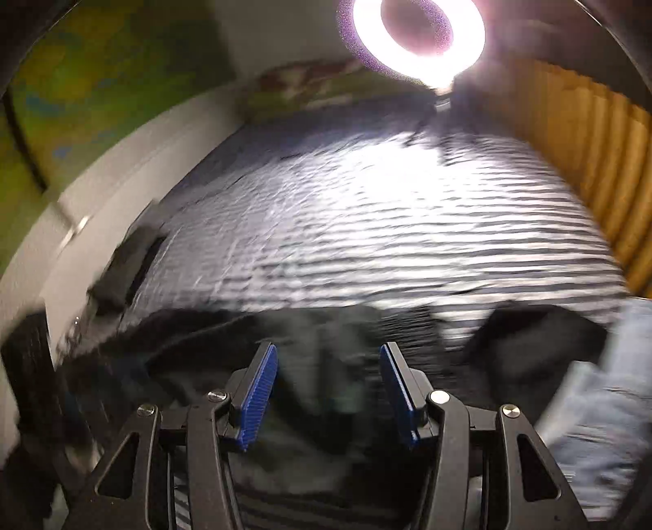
How far does the point at (367, 73) lie from the point of view of this shot (m)? A rough figure will do. Answer in JSON. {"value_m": 0.84}
So which is further, the point at (492, 237) or the point at (142, 188)? Answer in JSON. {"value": "point at (142, 188)"}
How far does the point at (408, 256) lie from the point of view of this shot (m)? A rough figure will do. Answer in JSON. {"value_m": 0.32}
Give me the depth of the point at (218, 410). Use m. A rough figure will do. Answer in JSON. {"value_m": 0.07}
Can you estimate how far the point at (408, 256) is from the point at (216, 122) (m)? A rough figure will do. Answer in JSON. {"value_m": 1.39}
